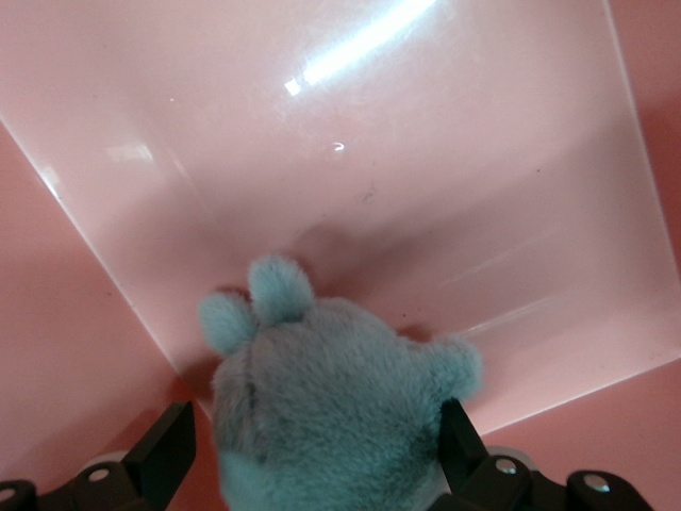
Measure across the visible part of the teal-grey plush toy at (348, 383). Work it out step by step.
Real size ≈ 9.5 cm
Edges: (213, 383), (481, 383)
Apparent size = 481 − 213 = 268 px
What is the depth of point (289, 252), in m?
0.17
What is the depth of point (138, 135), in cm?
15.6
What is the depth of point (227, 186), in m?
0.16
